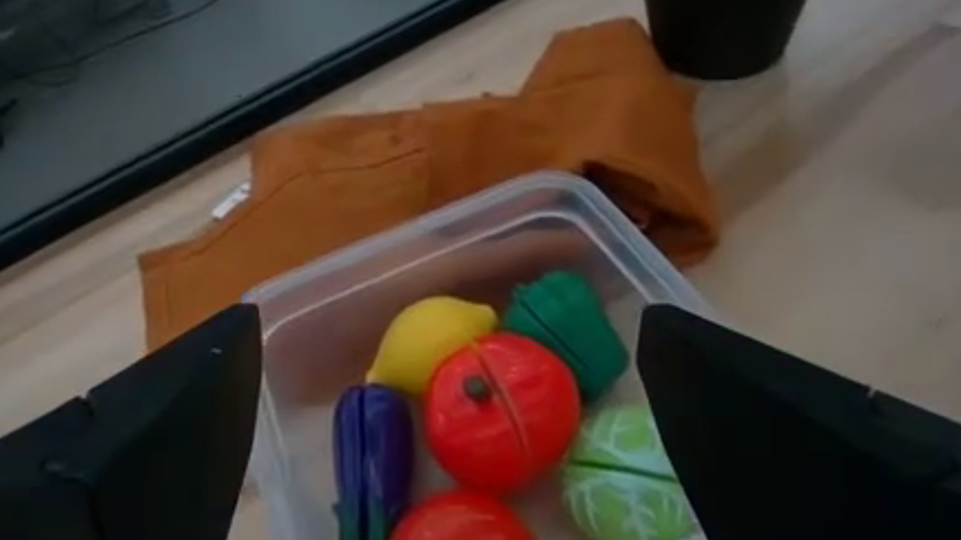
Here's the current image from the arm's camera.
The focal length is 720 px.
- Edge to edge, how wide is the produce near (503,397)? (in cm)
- 5.8 cm
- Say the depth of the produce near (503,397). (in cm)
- 25.6 cm
